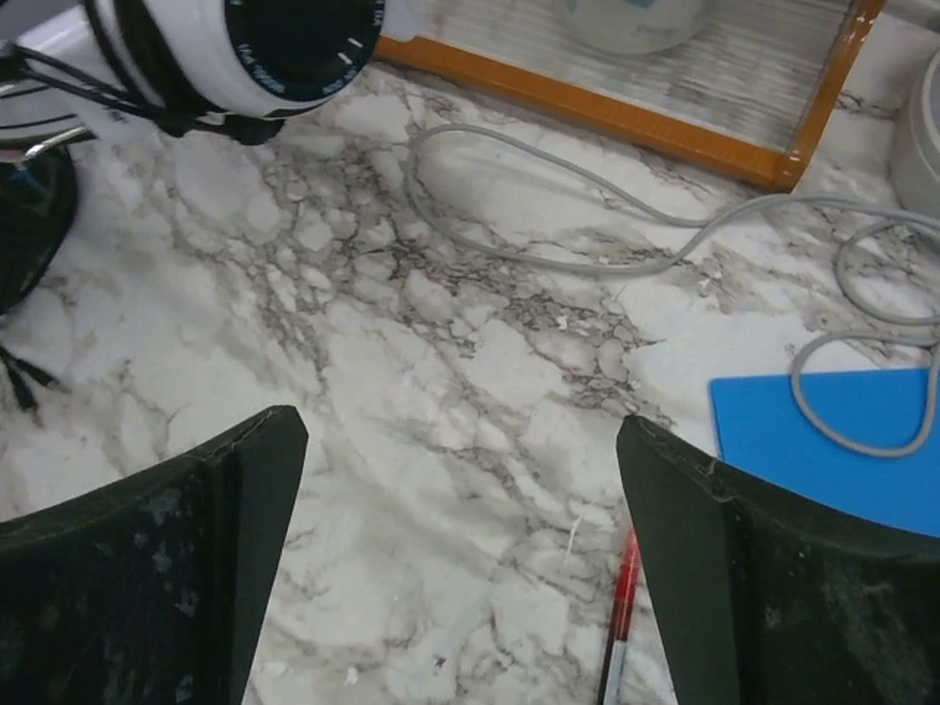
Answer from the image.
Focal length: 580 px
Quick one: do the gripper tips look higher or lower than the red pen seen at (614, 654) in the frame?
The gripper tips are higher in the frame.
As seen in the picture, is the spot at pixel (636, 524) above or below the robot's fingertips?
The spot at pixel (636, 524) appears below the robot's fingertips in the picture.
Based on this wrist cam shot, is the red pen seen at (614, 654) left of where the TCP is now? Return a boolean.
false
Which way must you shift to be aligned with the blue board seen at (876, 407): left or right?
Hmm, right.
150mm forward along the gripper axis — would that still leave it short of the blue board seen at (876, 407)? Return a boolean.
false
